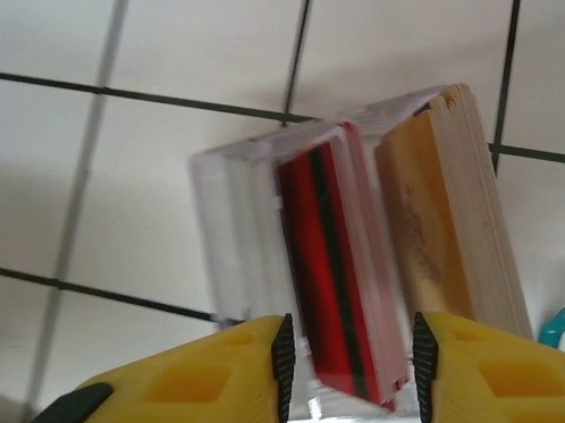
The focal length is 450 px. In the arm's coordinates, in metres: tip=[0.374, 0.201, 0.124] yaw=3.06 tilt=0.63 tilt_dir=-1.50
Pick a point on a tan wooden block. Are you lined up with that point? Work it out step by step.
Tan wooden block: at (440, 213)
Going straight down, the gripper lands at: (370, 306)
Offset right in the picture: about 0.022 m
Offset up in the picture: about 0.028 m
Picture right, in the arm's axes = (cos(yaw), sin(yaw)) = (cos(3.06), sin(3.06)) = (-0.997, 0.082)
Picture up, in the arm's axes = (-sin(yaw), cos(yaw)) = (-0.082, -0.997)
Move = offset right * picture right + offset up * picture up = 0.022 * (-0.997, 0.082) + 0.028 * (-0.082, -0.997) = (-0.024, -0.026) m
Target = tip + move = (0.374, 0.201) + (-0.024, -0.026) = (0.350, 0.175) m
Length of the move = sqrt((-0.024)^2 + (-0.026)^2) = 0.035 m
Lined up (within 0.02 m)? 0.035 >= 0.02, so no
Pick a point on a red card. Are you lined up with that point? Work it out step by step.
Red card: at (330, 270)
Going straight down, the gripper lands at: (370, 306)
Offset right in the picture: about -0.013 m
Offset up in the picture: about 0.011 m
Picture right, in the arm's axes = (cos(yaw), sin(yaw)) = (cos(3.06), sin(3.06)) = (-0.997, 0.082)
Picture up, in the arm's axes = (-sin(yaw), cos(yaw)) = (-0.082, -0.997)
Move = offset right * picture right + offset up * picture up = -0.013 * (-0.997, 0.082) + 0.011 * (-0.082, -0.997) = (0.012, -0.012) m
Target = tip + move = (0.374, 0.201) + (0.012, -0.012) = (0.386, 0.189) m
Length of the move = sqrt(0.012^2 + (-0.012)^2) = 0.017 m
Lined up (within 0.02 m)? 0.017 < 0.02, so yes
